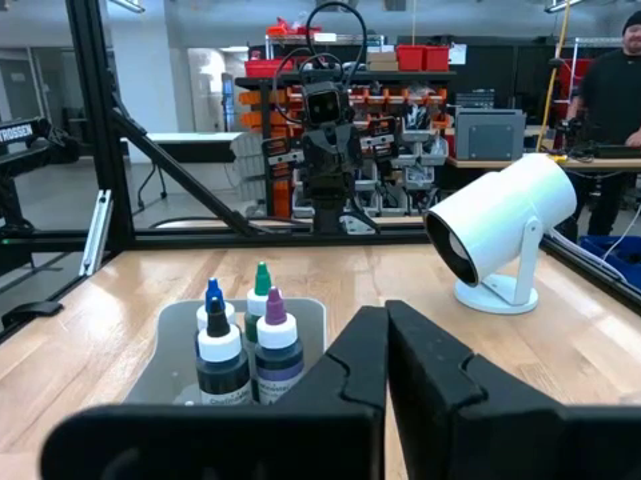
what depth is the point at 409,71 at
Answer in feet.
6.8ft
How do the small stand at pixel 526,271 and the point at 119,215 compare, which is closer to the camera?
The small stand at pixel 526,271
Let me know whether the point at 433,387 is farther from the camera than 0.4ft.
No
Tell me the distance from the camera to the point at 452,24. Answer in feet.
12.7ft
How far from the camera would you say the point at 126,38 is in feet?
14.1ft
the depth at the point at 613,168 in feet?
6.8ft
From the small stand at pixel 526,271, how far is the point at 119,215 in feet?
2.1ft
